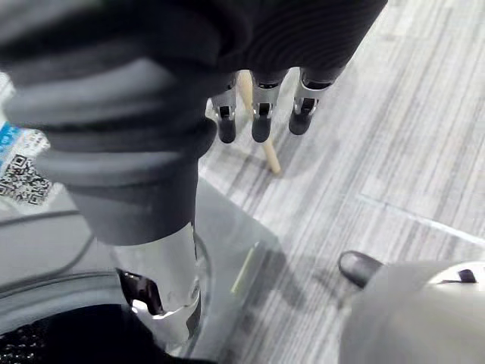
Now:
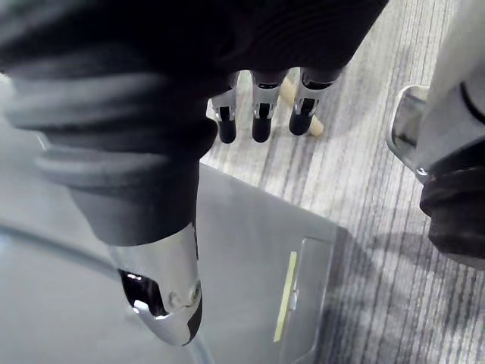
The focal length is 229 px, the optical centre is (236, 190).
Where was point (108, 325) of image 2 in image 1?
[200, 265]
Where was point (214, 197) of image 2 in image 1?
[236, 218]
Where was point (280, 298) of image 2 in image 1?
[240, 268]
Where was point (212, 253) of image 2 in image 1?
[229, 243]
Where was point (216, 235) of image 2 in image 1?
[232, 235]
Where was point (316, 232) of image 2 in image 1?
[263, 236]
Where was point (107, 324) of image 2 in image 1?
[201, 264]
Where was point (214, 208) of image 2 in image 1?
[235, 223]
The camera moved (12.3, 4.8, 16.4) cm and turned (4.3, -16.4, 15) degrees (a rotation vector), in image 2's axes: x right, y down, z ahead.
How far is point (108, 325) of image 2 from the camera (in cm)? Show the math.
In image 1: (200, 265)
Lens distortion: small
With the camera's turn undone = (200, 265) rotated by (-4.3, 16.4, -15) degrees = (289, 284)
Parallax in x = 289 - 108 = 181 px
Pixels from centre = 289 - 236 = 53 px
Depth = (focal length * move right - pixels from centre * move ahead) / parallax = (229 * 12.3 - 53 * 16.4) / 181 = (2816.7 - 869.2) / 181 = 1947.5 / 181 = 10.8 cm
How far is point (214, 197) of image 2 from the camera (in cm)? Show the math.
In image 1: (236, 218)
Lens distortion: small
With the camera's turn undone = (236, 218) rotated by (-4.3, 16.4, -15) degrees = (313, 227)
Parallax in x = 313 - 214 = 99 px
Pixels from centre = 313 - 236 = 77 px
Depth = (focal length * move right - pixels from centre * move ahead) / parallax = (229 * 12.3 - 77 * 16.4) / 99 = (2816.7 - 1262.8) / 99 = 1553.9 / 99 = 15.7 cm
